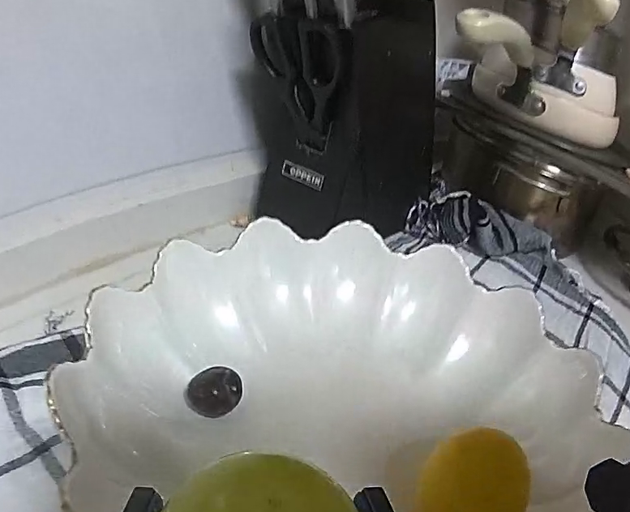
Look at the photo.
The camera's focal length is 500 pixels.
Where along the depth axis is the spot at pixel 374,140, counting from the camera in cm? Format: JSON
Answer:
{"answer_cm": 38.7}
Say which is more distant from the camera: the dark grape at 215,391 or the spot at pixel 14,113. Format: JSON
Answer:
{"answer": "spot at pixel 14,113"}
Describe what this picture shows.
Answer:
A white scalloped bowl on a checked cloth holds a small dark oval item and a yellow-orange rounded one, with a green rounded object between the gripper's tips in front and a black knife block and cookware behind.
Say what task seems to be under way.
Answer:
The gripper seems to be placing a green rounded object into the bowl or picking it out.
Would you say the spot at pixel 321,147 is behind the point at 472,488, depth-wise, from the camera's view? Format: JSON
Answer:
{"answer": true}
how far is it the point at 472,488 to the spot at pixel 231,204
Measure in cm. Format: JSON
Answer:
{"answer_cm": 33.9}
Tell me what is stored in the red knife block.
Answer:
The knife block is black, not red, and it holds scissors with black handles and what look like knives.
